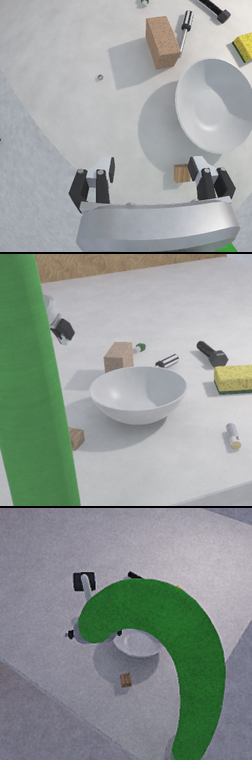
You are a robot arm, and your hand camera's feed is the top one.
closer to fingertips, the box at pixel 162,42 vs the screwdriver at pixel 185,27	the box
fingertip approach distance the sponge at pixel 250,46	19 cm
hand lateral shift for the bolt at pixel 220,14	right 18 cm
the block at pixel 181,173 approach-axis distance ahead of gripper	8 cm
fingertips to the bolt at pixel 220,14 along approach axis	24 cm
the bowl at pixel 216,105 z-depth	26 cm
